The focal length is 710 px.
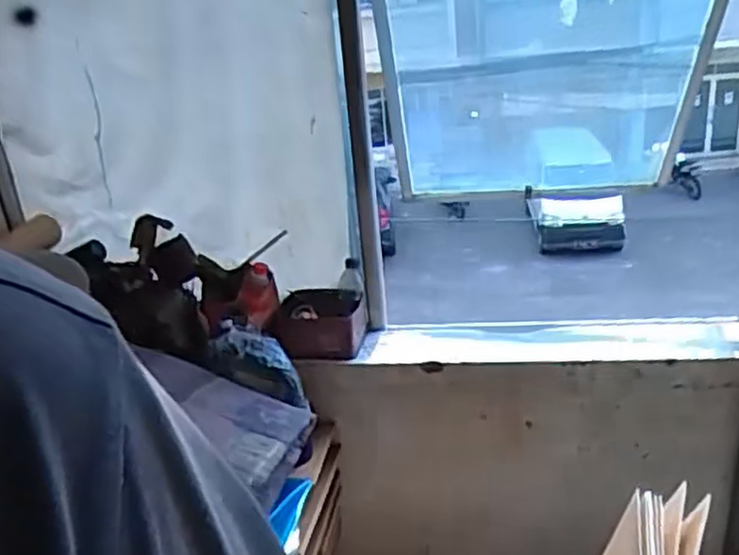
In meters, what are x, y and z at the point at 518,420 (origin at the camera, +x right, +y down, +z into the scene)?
(0.346, 0.330, 1.624)

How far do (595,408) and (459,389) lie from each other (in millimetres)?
305

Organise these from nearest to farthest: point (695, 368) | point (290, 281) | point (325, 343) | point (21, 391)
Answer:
point (21, 391) → point (695, 368) → point (325, 343) → point (290, 281)

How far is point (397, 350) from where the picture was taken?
1.679 meters

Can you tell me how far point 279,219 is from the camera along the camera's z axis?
1850 millimetres

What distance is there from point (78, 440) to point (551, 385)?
1.491 m

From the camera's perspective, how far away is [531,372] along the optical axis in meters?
1.584

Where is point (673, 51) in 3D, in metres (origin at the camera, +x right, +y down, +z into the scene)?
(0.853, -0.634, 1.947)

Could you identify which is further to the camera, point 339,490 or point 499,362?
point 339,490

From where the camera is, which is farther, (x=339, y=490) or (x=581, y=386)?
(x=339, y=490)

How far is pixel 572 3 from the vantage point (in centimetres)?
188.0

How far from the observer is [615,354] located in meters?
1.555

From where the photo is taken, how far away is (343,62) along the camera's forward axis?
1.685 metres

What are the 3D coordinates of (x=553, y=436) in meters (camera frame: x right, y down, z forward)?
(0.429, 0.369, 1.628)

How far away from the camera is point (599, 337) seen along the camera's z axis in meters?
1.611

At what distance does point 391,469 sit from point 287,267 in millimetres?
574

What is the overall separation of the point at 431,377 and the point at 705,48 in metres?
1.186

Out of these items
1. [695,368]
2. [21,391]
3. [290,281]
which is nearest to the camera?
[21,391]

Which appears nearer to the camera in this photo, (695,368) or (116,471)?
(116,471)

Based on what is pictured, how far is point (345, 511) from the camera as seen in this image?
1.800m

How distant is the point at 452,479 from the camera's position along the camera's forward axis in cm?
175.1

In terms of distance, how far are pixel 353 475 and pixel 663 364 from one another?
0.782m

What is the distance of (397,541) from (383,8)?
1.479 meters
